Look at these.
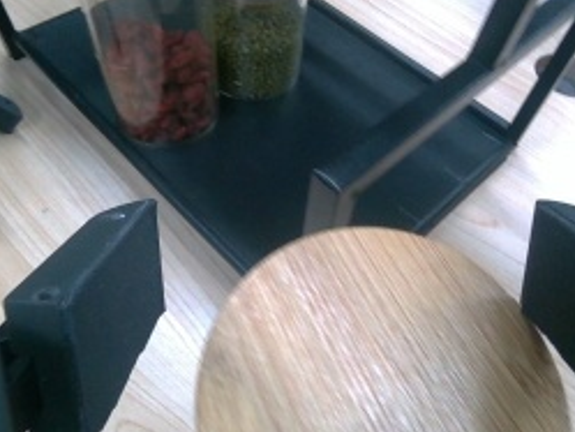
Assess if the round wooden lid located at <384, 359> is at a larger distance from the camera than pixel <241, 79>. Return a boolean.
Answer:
false
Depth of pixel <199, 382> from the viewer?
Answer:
3.6 in
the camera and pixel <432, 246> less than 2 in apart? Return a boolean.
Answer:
false
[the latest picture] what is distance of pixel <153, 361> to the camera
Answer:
9.7 in
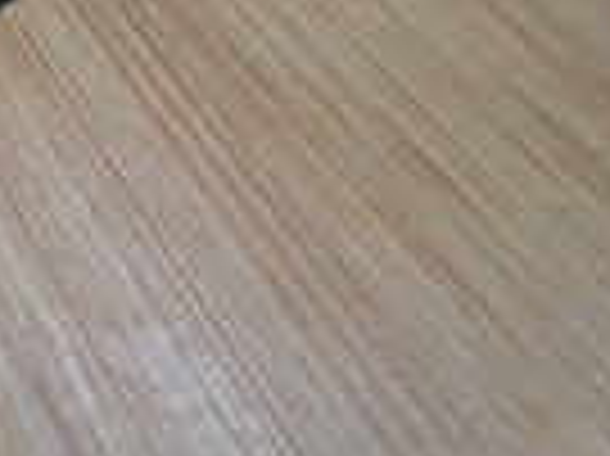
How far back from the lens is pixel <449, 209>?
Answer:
2.5 in
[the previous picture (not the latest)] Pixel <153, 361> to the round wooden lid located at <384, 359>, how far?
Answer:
7.0 in
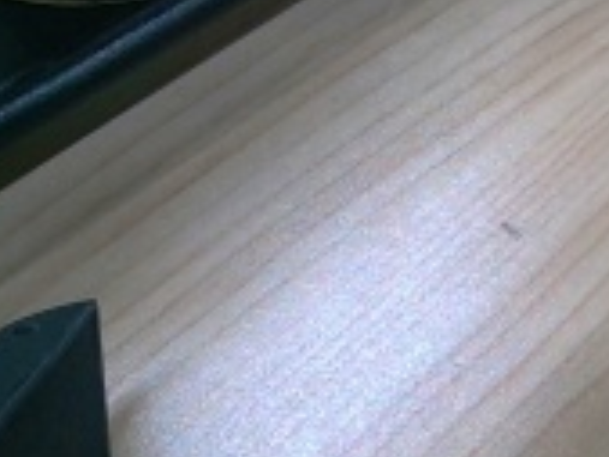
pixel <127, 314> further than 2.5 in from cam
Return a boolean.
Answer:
true
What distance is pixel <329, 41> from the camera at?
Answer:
5.7 in
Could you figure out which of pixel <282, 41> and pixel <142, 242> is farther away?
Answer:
pixel <282, 41>
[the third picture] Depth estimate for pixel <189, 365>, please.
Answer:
4.3 in
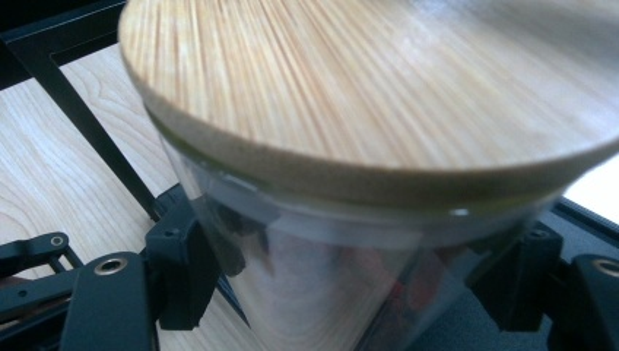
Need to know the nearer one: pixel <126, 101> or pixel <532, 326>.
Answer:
pixel <532, 326>
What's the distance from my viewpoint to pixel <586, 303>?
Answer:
2.2 in
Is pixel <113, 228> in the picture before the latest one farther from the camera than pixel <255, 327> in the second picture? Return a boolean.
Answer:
true
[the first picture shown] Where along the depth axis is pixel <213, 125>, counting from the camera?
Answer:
12.3 in
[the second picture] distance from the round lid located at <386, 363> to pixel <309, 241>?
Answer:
0.4 in
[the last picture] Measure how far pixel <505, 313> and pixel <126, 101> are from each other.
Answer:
14.2 in
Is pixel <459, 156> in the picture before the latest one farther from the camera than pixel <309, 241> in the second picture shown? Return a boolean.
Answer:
true
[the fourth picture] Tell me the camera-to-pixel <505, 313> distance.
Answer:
2.9 in
